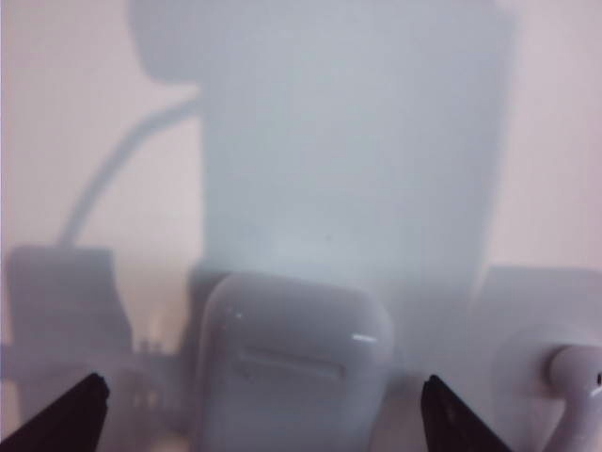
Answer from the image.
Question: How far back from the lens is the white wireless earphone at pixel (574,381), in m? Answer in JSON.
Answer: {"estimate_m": 0.104}

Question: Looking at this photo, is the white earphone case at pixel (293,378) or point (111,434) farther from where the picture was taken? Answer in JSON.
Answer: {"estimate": "point (111,434)"}

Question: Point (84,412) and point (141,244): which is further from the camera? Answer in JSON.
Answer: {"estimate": "point (141,244)"}

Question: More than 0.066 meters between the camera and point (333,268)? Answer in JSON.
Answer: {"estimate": true}

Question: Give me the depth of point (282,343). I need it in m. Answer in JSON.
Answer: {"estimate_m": 0.093}

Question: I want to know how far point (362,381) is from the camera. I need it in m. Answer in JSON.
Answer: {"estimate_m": 0.095}

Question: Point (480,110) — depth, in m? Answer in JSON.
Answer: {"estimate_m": 0.101}

